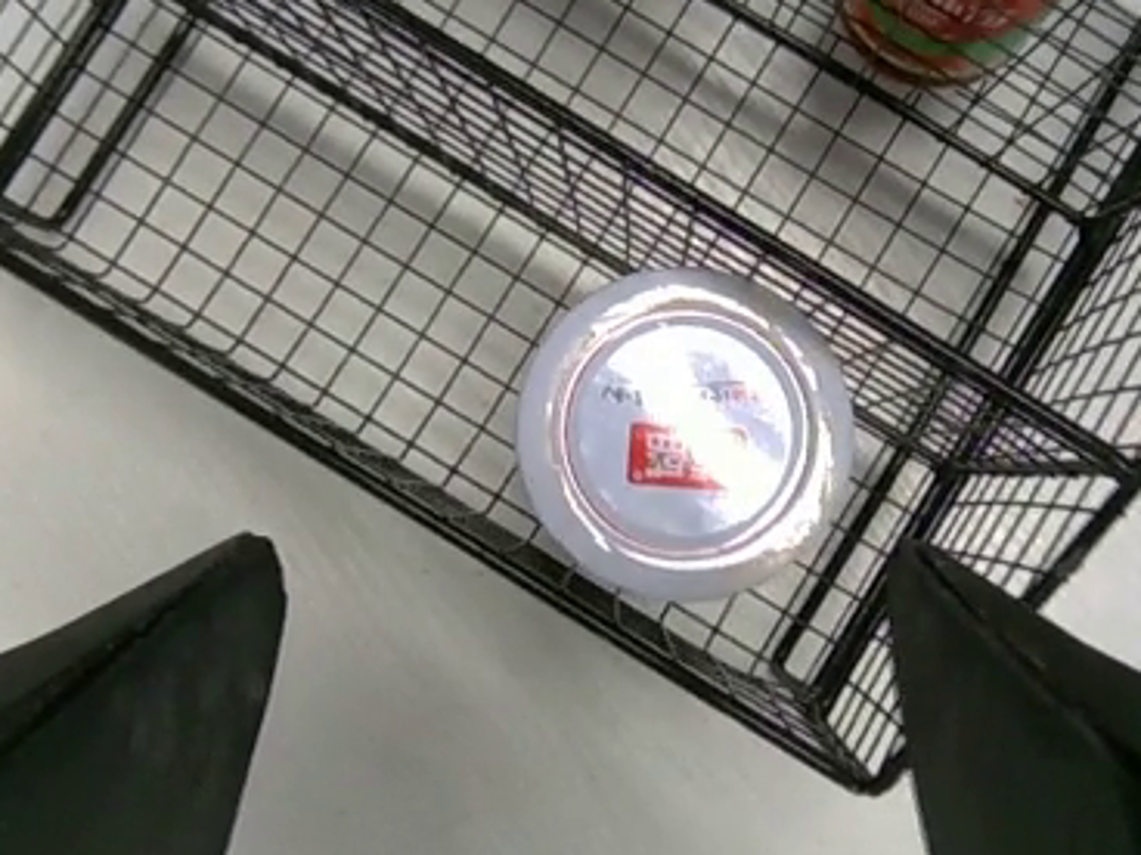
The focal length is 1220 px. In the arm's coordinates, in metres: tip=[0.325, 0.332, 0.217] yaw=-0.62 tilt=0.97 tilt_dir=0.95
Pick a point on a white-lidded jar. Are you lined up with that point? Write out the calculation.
White-lidded jar: at (683, 429)
Spot straight below the gripper: (596, 559)
Offset right in the image ≈ 0.015 m
Offset up in the image ≈ 0.023 m
Image right, in the arm's axes = (cos(yaw), sin(yaw)) = (cos(-0.62), sin(-0.62)) = (0.814, -0.581)
Image up, in the arm's axes = (-sin(yaw), cos(yaw)) = (0.581, 0.814)
Move = offset right × image right + offset up × image up = 0.015 × (0.814, -0.581) + 0.023 × (0.581, 0.814) = (0.026, 0.010) m
Target = tip + move = (0.325, 0.332) + (0.026, 0.010) = (0.351, 0.342) m
Length of the move = √(0.026² + 0.010²) = 0.028 m
Lined up (within 0.02 m)? 0.028 ≥ 0.02, so no
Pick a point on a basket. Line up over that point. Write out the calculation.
Basket: at (441, 57)
Spot straight below the gripper: (596, 559)
Offset right in the image ≈ -0.027 m
Offset up in the image ≈ 0.085 m
Image right, in the arm's axes = (cos(yaw), sin(yaw)) = (cos(-0.62), sin(-0.62)) = (0.814, -0.581)
Image up, in the arm's axes = (-sin(yaw), cos(yaw)) = (0.581, 0.814)
Move = offset right × image right + offset up × image up = -0.027 × (0.814, -0.581) + 0.085 × (0.581, 0.814) = (0.027, 0.085) m
Target = tip + move = (0.325, 0.332) + (0.027, 0.085) = (0.352, 0.417) m
Length of the move = √(0.027² + 0.085²) = 0.089 m
Lined up already (within 0.02 m)? 0.089 ≥ 0.02, so no
